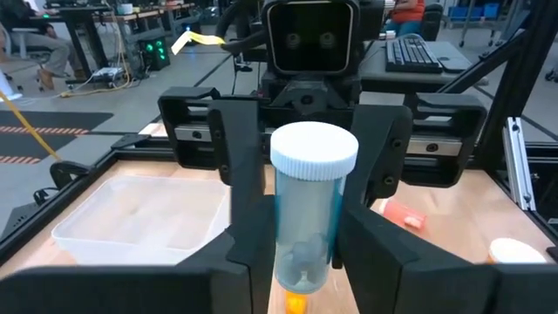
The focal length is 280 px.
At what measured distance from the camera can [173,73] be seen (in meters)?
4.228

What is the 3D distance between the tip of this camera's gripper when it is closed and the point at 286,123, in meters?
0.074

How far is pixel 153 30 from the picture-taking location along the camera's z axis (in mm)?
4561

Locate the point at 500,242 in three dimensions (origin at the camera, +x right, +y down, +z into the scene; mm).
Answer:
(227, 86, 290)

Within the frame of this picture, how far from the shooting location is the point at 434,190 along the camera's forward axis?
0.469 meters

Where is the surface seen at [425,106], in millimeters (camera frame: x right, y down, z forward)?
(78, -29, 152)

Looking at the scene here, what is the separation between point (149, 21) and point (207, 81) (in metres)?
1.882

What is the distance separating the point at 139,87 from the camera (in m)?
3.707

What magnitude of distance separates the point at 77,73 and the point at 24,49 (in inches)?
25.38

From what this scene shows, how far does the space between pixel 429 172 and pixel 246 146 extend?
117mm

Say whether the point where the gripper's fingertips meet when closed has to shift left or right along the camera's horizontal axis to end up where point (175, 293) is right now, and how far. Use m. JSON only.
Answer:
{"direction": "left", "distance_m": 0.024}

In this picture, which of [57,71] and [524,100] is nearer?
[524,100]

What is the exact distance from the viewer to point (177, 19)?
5109 mm

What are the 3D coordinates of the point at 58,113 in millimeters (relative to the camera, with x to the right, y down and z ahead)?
(-2403, -498, 3014)

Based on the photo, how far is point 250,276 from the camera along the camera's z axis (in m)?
0.061

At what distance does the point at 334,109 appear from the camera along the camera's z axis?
0.165 metres

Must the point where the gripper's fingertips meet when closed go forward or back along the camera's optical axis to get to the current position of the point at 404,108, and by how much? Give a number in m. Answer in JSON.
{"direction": "forward", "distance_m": 0.027}

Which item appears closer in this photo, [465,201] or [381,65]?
[465,201]

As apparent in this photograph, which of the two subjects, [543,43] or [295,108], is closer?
[295,108]

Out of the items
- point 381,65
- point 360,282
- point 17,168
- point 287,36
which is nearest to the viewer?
point 360,282

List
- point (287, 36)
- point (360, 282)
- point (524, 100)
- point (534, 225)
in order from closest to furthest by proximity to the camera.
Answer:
point (360, 282) → point (287, 36) → point (534, 225) → point (524, 100)

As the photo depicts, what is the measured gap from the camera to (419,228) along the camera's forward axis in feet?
1.295

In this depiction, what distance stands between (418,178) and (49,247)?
1.542 ft

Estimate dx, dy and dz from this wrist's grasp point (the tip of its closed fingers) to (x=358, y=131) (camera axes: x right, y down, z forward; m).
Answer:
(0.027, -0.033, 0.027)

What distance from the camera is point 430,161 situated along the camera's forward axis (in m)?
0.175

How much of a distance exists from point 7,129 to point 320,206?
3.718 m

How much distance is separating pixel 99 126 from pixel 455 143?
124.78 inches
